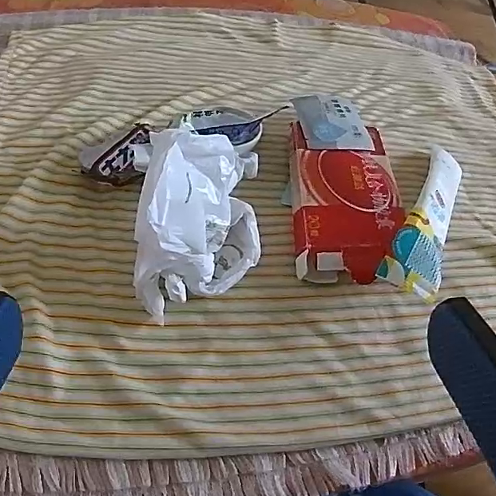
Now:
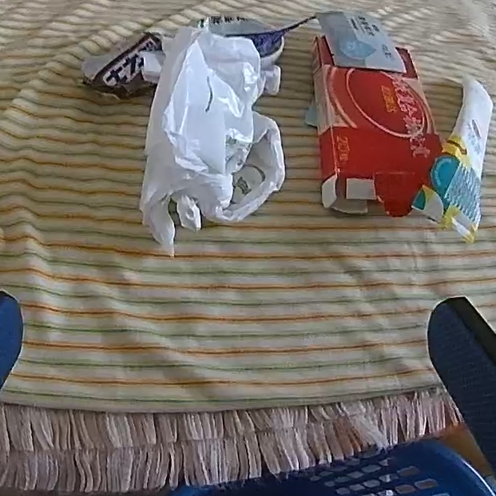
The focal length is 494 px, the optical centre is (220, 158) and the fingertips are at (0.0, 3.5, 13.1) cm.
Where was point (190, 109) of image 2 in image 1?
[171, 202]
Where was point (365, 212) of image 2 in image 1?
[335, 281]
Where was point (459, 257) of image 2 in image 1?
[425, 316]
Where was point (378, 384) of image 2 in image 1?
[350, 432]
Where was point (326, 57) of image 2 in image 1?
[300, 141]
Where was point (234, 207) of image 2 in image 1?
[216, 281]
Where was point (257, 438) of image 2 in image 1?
[240, 480]
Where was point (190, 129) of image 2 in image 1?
[171, 219]
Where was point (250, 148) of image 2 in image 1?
[228, 230]
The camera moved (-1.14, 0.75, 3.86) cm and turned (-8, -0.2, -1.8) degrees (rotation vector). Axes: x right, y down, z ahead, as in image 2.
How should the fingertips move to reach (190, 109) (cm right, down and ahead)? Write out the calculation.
Same point in image 1: (171, 202)
Lens distortion: too large to triangulate
Depth by eye ≈ 20.6 cm
Right of the camera = (x - centre x) * depth / focal length = (190 - 220) * 20.6 / 494 = -1.3 cm
Down from the camera = (y - centre y) * depth / focal length = (109 - 158) * 20.6 / 494 = -2.0 cm
Offset = (right, down, depth) - fingertips = (-1.3, -2.0, 20.6) - (0.0, 3.5, 13.1) = (-1.3, -5.5, 7.5) cm
If I closed now, would that point be between the fingertips? no
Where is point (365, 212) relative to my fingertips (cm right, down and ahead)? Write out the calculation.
Same point in image 1: (335, 281)
Lens distortion: small
Without the rotation = (335, 281) rotated by (8, 0.2, 1.8) degrees = (331, 213)
Shift in x = 331 - 365 = -34 px
Pixels from centre = 331 - 220 = 111 px
Depth = (focal length * move right - pixels from centre * move ahead) / shift = (494 * (-1.14) - 111 * 3.86) / (-34) = (-563.16 - 428.46) / (-34) = -991.62 / (-34) = 29.2 cm
Right of the camera ≈ 8.8 cm
Down from the camera ≈ 3.2 cm
Offset = (right, down, depth) - fingertips = (8.8, 3.2, 29.2) - (0.0, 3.5, 13.1) = (8.8, -0.3, 16.1) cm
If I closed now, would that point be between the fingertips? no
